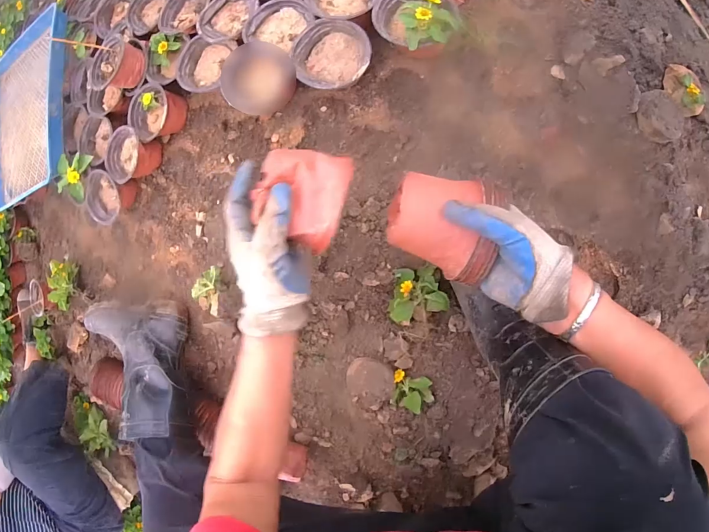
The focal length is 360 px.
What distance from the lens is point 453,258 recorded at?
31.8 cm

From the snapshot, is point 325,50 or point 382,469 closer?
point 325,50

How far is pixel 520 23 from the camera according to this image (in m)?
0.377

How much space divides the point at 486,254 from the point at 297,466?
0.496 m

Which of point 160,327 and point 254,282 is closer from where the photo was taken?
point 254,282

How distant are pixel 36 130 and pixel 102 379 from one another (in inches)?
22.97

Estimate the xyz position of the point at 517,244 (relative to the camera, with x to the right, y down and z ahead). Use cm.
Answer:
(12.9, -1.9, 26.5)

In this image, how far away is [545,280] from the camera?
0.266 meters

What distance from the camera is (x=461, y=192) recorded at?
30.8 cm

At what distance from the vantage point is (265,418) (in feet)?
1.062

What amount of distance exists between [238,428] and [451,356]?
0.315m

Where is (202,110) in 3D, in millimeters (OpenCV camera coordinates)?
(-249, -265, 530)

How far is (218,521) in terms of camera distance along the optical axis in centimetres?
23.6

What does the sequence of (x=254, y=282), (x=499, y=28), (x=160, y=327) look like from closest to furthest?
1. (x=254, y=282)
2. (x=499, y=28)
3. (x=160, y=327)

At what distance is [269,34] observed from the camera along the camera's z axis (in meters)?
0.421

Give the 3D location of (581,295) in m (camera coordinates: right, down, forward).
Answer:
(0.189, 0.021, 0.257)

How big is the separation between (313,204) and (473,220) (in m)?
0.136

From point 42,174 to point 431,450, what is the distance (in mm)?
963

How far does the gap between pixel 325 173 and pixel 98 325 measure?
22.30 inches

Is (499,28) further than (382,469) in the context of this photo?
No

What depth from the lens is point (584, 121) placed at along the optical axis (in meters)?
0.393

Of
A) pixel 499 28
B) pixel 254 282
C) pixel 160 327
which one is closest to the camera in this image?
pixel 254 282

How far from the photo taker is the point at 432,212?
0.996ft
